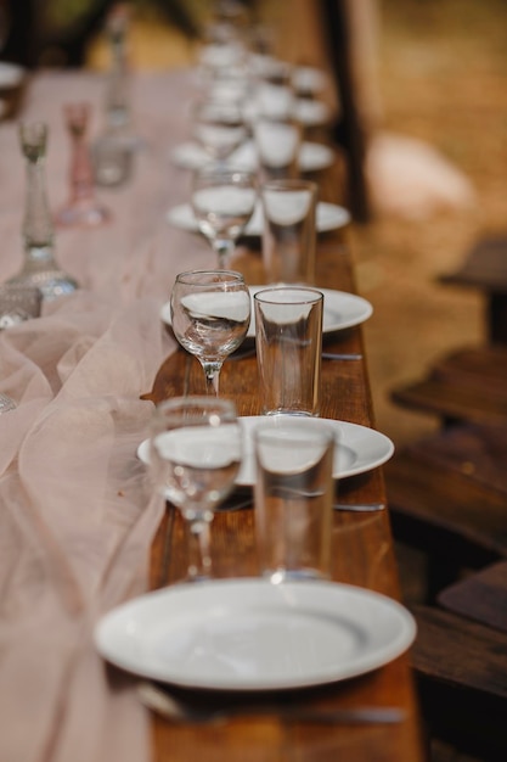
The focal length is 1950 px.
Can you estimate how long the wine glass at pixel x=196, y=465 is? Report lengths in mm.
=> 155 mm
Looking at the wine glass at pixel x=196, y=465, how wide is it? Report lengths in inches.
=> 2.9 in
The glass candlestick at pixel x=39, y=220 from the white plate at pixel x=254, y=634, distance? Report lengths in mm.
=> 1245 mm
